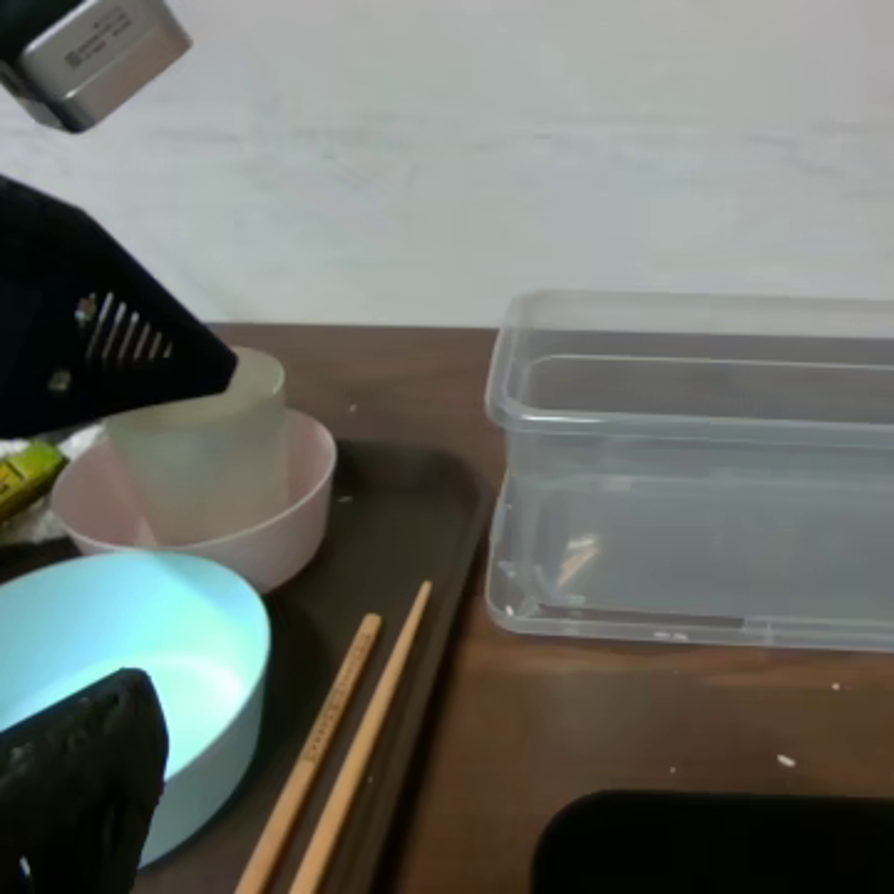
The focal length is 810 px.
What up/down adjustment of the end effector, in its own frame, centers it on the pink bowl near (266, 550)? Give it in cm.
You'd move 10.4 centimetres down.
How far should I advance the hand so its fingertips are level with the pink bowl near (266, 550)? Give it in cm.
About 20.6 centimetres.
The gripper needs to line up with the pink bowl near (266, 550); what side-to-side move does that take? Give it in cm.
Estimate: 11.4 centimetres left.
